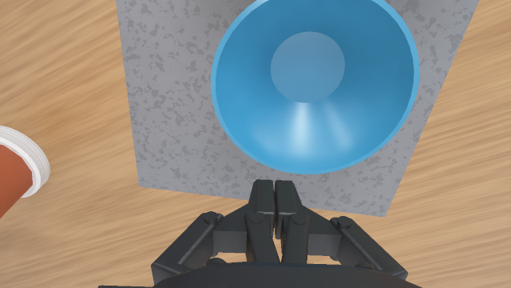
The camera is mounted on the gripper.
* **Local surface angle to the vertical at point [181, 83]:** 90°
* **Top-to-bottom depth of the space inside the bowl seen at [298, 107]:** 5.3 centimeters
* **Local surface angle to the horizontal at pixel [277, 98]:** 46°
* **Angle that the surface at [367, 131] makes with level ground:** 56°
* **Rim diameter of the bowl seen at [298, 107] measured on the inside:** 14.8 centimeters
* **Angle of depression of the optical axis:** 57°
